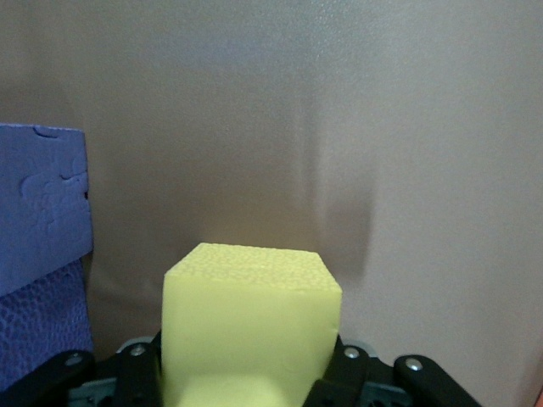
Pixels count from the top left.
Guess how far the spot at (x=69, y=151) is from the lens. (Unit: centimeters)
Around 14.8 cm.
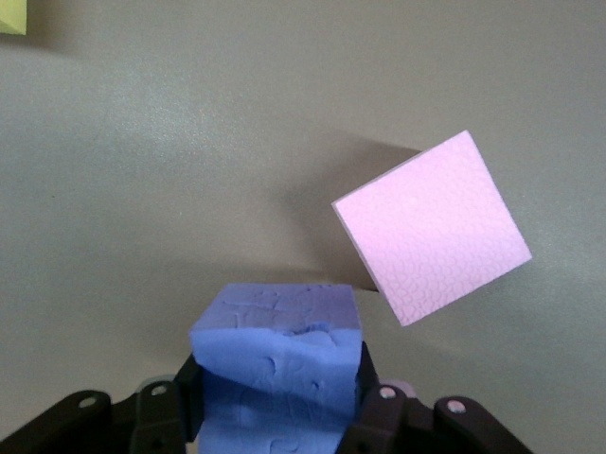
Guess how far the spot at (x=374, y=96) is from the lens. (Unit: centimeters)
Around 20.5 cm.
